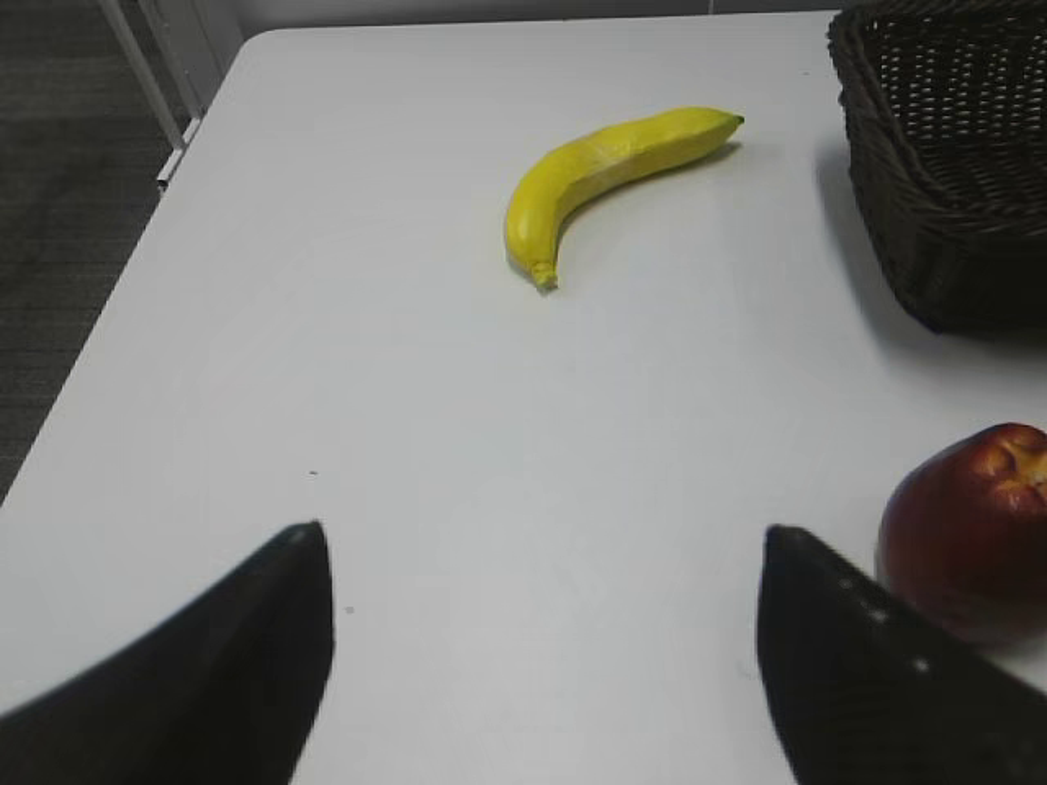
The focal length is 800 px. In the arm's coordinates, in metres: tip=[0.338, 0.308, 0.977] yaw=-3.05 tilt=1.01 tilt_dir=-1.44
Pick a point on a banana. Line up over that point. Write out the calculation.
Banana: pixel (606, 172)
Going straight down, the gripper lands: below the picture
Gap right in the picture ≈ 0.031 m
Gap up in the picture ≈ 0.343 m
Picture right, in the arm's axes = (cos(yaw), sin(yaw)) = (cos(-3.05), sin(-3.05)) = (-0.996, -0.091)
Picture up, in the arm's axes = (-sin(yaw), cos(yaw)) = (0.091, -0.996)
Move = gap right * picture right + gap up * picture up = 0.031 * (-0.996, -0.091) + 0.343 * (0.091, -0.996) = (0.000, -0.344) m
New position = tip + move = (0.338, 0.308) + (0.000, -0.344) = (0.338, -0.036) m
Distance to move = sqrt(0.000^2 + (-0.344)^2) = 0.344 m
Lined up already (within 0.02 m)? 0.344 >= 0.02, so no
